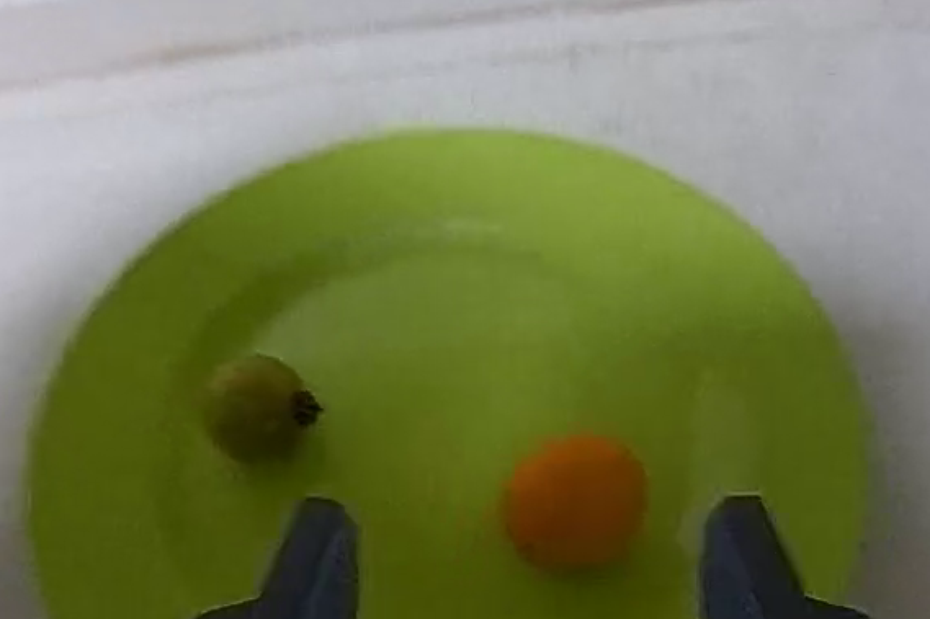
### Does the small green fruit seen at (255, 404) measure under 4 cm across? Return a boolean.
True

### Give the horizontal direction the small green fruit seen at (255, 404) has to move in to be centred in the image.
Right.

